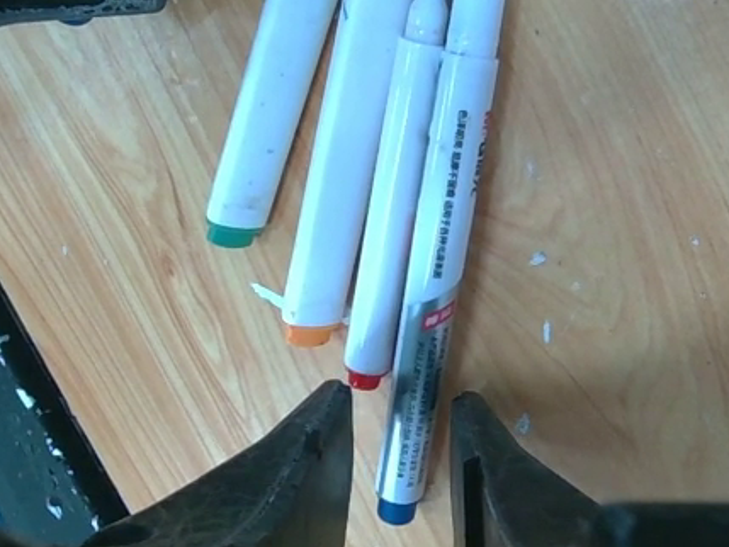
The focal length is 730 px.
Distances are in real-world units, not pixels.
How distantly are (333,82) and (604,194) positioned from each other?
52mm

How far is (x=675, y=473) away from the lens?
128 mm

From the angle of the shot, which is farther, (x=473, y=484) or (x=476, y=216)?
(x=476, y=216)

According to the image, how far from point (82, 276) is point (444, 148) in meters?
0.128

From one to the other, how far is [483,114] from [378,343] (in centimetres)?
5.1

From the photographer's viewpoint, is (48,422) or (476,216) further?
(48,422)

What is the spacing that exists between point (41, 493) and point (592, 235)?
0.730 feet

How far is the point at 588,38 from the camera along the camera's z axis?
0.385 ft

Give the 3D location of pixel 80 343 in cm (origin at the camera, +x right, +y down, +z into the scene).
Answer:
(-8.3, 2.1, 22.1)

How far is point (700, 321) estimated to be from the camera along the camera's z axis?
0.389 ft

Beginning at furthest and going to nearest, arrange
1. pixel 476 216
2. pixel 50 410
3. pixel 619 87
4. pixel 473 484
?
pixel 50 410 → pixel 476 216 → pixel 619 87 → pixel 473 484

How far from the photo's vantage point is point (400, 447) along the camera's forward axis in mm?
151

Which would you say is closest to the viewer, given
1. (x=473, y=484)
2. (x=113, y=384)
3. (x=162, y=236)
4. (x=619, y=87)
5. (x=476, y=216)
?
(x=473, y=484)

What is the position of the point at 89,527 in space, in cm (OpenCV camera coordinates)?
(-9.3, 8.6, 25.1)

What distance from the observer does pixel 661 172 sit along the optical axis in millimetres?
116

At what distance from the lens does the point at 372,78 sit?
0.133 meters

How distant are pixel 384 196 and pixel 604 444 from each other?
63 mm

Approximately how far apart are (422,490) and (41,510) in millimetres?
173

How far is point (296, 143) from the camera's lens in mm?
157

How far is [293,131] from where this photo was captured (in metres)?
0.152

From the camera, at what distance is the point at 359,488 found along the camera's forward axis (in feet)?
0.575

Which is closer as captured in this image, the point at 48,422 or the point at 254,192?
the point at 254,192

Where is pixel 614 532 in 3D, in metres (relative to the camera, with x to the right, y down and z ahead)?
(0.012, 0.013, 0.035)
